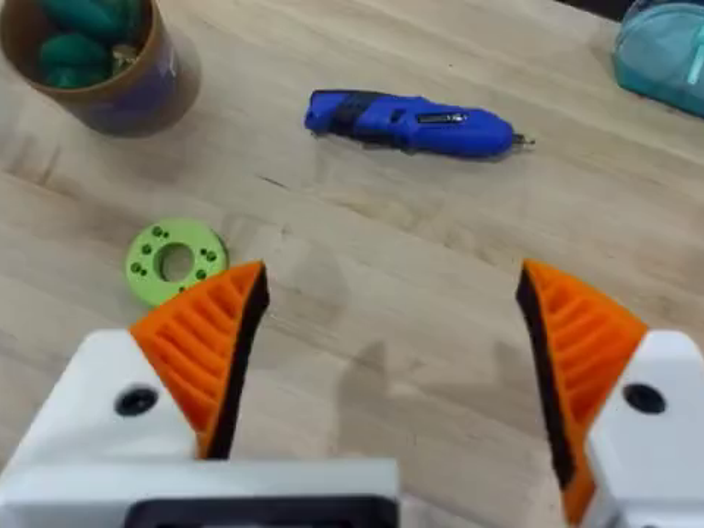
Question: Could you estimate how far the point at (264, 349) is from the camera, in cm? Answer in JSON.
Answer: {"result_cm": 51.5}

Question: Give me the depth of the point at (40, 166). I need it in cm. Answer in JSON.
Answer: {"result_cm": 56.0}

Question: How far off is the point at (434, 292) from whoever took this picture, in cm? Answer in JSON.
Answer: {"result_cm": 52.6}

